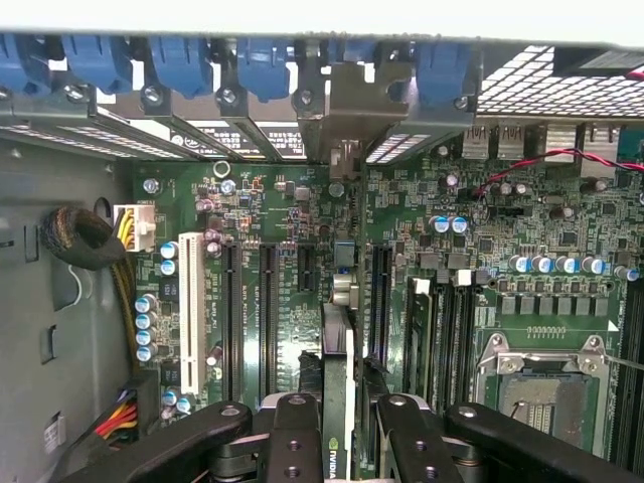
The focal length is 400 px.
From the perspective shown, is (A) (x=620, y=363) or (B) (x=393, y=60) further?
(A) (x=620, y=363)

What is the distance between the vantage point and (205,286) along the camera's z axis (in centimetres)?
21.7

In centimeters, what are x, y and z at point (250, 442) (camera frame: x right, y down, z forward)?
(-1.7, 4.6, 9.3)

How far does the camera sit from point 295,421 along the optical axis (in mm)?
95

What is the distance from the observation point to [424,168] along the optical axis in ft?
0.697

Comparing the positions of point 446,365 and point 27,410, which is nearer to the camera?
point 27,410

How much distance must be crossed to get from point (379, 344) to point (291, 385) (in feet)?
0.182

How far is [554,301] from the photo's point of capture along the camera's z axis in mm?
217

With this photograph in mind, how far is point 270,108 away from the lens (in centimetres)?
10.7

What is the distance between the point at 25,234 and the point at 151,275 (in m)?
0.075

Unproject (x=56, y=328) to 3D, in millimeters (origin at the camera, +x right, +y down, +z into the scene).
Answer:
(-112, 35, 166)

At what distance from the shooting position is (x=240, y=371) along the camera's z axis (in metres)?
0.222

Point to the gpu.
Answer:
[338, 372]

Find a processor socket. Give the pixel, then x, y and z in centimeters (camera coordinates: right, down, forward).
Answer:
[539,387], at (12.4, 8.1, 22.3)

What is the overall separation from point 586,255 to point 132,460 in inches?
9.24

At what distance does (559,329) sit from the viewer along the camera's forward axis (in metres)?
0.221

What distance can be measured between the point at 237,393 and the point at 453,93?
193 millimetres

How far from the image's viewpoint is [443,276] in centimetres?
20.0

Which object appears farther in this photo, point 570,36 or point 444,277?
point 444,277
